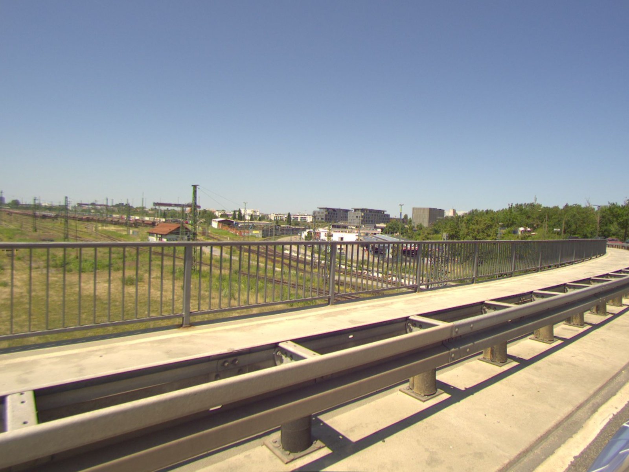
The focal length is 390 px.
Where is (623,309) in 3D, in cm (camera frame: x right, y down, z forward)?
(559, 128, 696)

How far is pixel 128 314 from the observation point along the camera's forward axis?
37.2 meters

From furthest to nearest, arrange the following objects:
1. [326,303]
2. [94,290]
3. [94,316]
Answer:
1. [94,290]
2. [326,303]
3. [94,316]

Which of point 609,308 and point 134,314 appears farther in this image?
point 134,314

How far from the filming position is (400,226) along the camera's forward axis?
186ft

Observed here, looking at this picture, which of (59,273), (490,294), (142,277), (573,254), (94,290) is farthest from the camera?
(59,273)

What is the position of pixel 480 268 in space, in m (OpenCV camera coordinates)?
(4.04, 0.74, 9.39)

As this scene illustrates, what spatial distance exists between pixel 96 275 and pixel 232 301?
2693cm

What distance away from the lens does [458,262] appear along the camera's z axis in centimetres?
861

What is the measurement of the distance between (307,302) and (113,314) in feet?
63.9

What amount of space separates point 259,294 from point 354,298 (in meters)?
12.3

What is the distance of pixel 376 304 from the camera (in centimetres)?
4669

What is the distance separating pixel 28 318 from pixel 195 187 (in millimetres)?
31076

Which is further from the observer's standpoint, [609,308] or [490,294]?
[490,294]

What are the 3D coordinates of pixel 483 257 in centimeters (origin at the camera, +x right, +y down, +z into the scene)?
(415, 50, 952)

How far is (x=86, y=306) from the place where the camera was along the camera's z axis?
40215 millimetres

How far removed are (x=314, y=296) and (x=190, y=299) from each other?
1423 centimetres

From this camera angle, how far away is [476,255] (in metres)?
9.25

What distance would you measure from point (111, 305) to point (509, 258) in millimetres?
40679

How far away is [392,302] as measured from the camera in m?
50.1

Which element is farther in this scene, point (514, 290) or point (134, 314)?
point (134, 314)

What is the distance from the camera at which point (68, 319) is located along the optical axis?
34839 mm

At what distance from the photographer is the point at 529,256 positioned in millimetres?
11669
